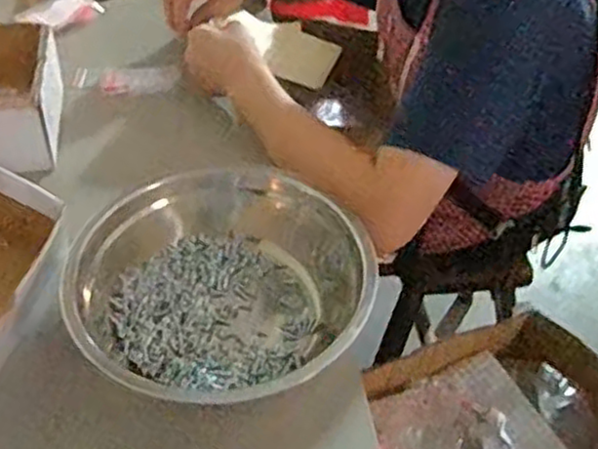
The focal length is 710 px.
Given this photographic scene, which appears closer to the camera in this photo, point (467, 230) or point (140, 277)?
point (140, 277)

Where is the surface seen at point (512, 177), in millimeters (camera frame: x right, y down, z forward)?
(295, -65, 988)

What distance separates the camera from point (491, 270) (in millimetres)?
1098

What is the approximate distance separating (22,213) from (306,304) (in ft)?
0.954

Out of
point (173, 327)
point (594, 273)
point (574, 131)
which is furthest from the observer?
point (594, 273)

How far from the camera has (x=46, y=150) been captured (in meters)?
0.775

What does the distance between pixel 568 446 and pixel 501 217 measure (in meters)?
0.337

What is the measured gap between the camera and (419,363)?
3.697 ft

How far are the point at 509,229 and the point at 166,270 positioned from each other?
595 mm

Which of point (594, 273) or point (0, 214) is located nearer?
point (0, 214)

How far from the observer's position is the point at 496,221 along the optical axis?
1.048 m

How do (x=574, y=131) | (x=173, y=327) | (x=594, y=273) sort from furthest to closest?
(x=594, y=273) → (x=574, y=131) → (x=173, y=327)

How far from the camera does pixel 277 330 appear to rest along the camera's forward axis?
0.623 meters

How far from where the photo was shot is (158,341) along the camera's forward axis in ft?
1.968

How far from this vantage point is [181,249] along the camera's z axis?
670 millimetres

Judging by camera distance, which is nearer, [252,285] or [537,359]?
[252,285]

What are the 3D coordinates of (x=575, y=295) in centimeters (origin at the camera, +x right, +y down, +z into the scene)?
(72.6, 18.6, 188.6)

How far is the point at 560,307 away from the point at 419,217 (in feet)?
4.110

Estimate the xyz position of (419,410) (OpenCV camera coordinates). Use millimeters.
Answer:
(178, 274, 1050)

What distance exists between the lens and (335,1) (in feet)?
3.660

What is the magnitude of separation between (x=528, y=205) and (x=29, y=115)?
68.7 centimetres

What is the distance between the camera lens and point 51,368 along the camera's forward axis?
578mm

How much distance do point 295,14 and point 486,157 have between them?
0.391 m
